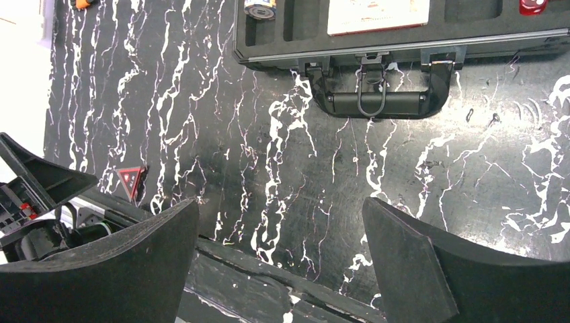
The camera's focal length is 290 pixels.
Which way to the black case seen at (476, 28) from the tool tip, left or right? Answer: right
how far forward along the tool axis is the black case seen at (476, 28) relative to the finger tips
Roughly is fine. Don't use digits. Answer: fifteen centimetres
